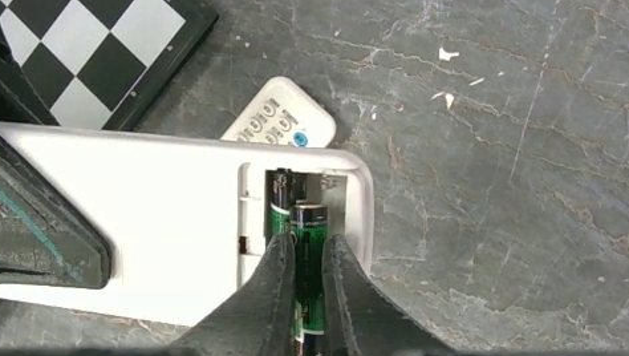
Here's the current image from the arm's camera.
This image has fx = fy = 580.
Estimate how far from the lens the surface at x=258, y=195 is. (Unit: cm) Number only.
15.2
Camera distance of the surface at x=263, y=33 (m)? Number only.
0.345
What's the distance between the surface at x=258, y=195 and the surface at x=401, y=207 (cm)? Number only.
18.1
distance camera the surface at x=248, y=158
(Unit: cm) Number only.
14.9
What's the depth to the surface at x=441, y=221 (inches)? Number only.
12.4
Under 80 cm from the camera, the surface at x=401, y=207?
Yes
